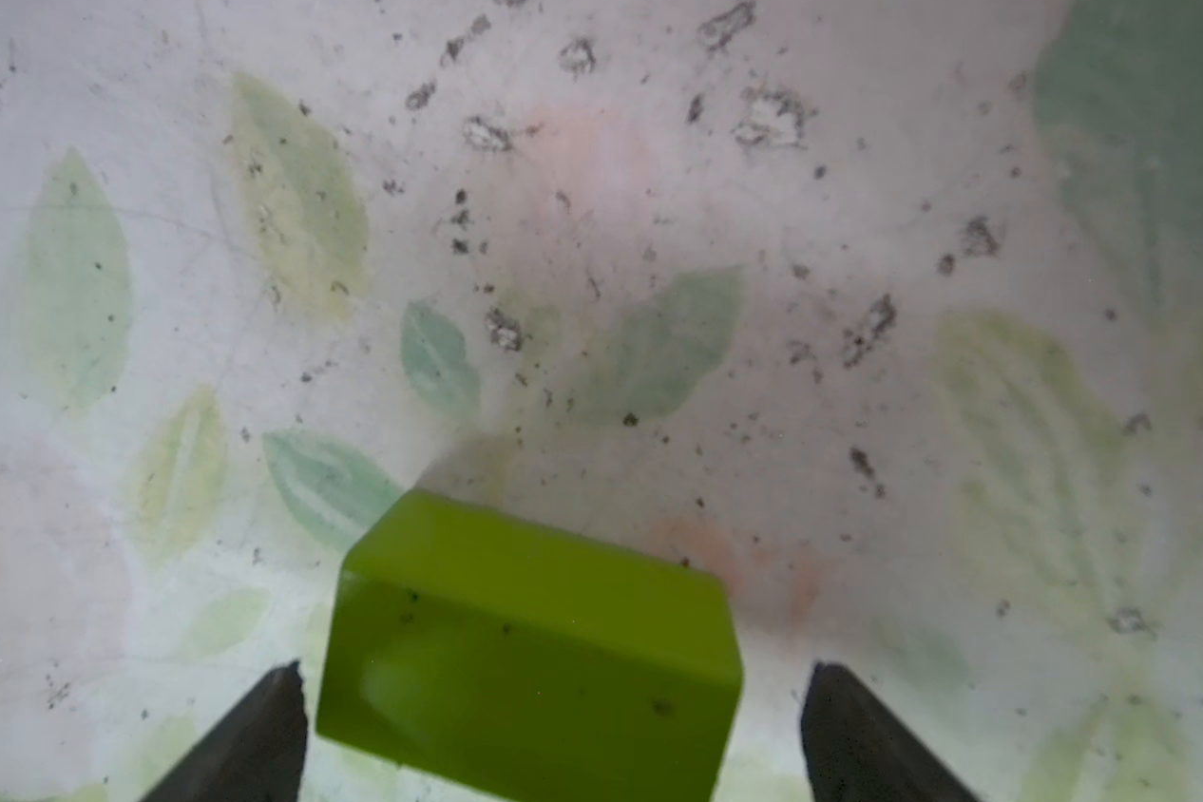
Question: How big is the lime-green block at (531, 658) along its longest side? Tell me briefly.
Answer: The object referred to as the lime-green block at (531, 658) is roughly 61 mm long.

